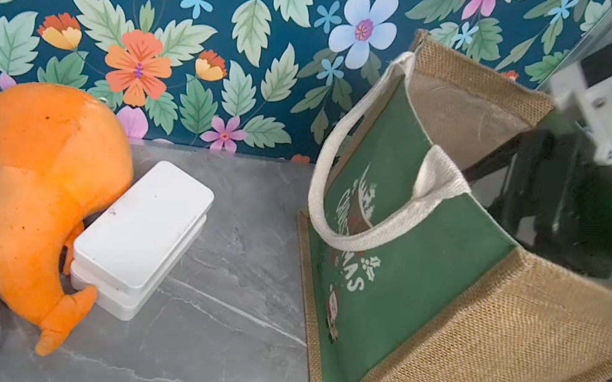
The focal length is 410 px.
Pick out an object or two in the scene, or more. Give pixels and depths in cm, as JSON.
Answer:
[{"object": "white box", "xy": [142, 229], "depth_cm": 34.9}, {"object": "orange plush", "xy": [46, 185], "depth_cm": 31.9}, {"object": "cream handle", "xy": [438, 175], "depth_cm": 27.6}]

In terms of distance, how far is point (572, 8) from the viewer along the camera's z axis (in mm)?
598

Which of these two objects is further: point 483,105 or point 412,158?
point 483,105

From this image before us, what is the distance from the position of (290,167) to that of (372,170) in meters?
0.259

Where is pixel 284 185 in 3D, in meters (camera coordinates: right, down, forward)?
(-0.033, -0.004, 0.568)

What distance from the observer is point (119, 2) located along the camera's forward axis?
1.349ft

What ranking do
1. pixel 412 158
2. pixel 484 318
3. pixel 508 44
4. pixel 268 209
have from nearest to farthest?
pixel 484 318
pixel 412 158
pixel 268 209
pixel 508 44

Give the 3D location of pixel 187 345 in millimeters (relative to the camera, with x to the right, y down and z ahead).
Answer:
(-110, 133, 355)

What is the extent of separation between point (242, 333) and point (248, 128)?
267 millimetres

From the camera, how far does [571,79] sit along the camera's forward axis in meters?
0.315

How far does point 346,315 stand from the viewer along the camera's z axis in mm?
378

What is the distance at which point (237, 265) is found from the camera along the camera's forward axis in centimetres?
44.2

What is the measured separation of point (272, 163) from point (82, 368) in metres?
0.352

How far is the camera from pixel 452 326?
26.9 centimetres

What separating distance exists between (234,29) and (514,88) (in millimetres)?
286

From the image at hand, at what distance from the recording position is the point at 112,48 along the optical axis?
437 mm

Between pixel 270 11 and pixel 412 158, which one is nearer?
pixel 412 158

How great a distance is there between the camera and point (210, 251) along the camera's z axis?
17.17 inches
